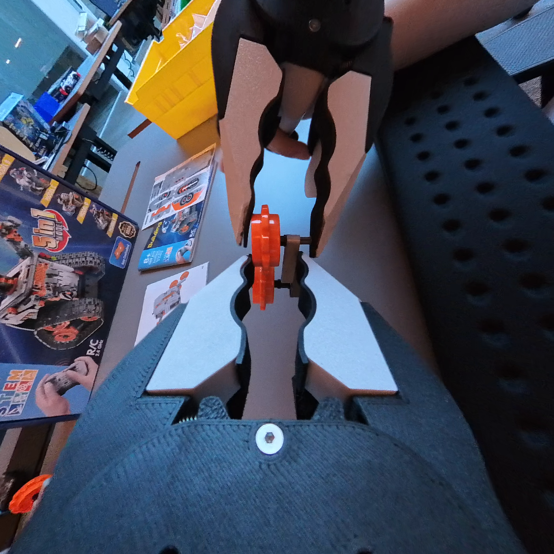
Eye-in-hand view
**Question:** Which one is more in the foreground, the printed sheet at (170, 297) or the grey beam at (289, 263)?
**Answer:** The grey beam

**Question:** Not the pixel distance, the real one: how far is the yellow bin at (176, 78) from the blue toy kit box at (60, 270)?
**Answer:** Roughly 0.355 metres

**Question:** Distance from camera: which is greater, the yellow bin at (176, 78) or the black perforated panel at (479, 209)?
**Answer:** The yellow bin

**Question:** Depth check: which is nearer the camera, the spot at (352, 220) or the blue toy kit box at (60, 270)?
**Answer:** The spot at (352, 220)

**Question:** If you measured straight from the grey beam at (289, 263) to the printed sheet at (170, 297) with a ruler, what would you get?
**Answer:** Roughly 0.231 metres

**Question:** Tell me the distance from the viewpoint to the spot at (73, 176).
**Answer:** Roughly 1.606 metres

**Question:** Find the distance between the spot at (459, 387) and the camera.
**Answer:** Roughly 0.125 metres

